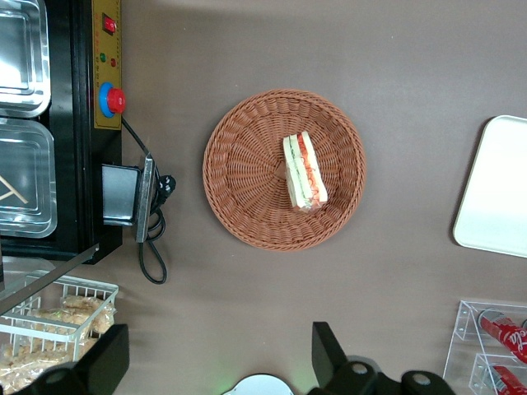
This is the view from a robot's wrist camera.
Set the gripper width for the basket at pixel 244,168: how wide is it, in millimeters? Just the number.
290
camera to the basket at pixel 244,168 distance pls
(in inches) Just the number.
24.2
